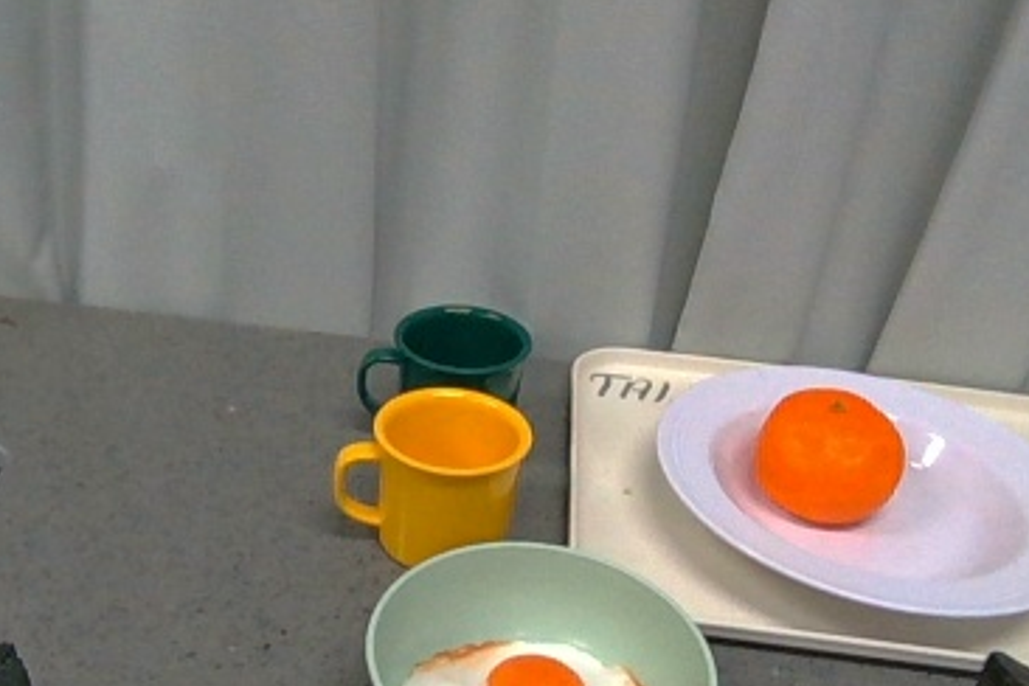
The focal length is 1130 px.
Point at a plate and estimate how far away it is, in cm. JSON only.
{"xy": [985, 535], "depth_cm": 60.7}
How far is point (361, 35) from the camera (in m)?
0.66
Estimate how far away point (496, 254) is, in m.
0.73
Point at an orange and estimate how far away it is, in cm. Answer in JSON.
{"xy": [827, 445], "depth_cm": 57.5}
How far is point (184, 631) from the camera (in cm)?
51.6
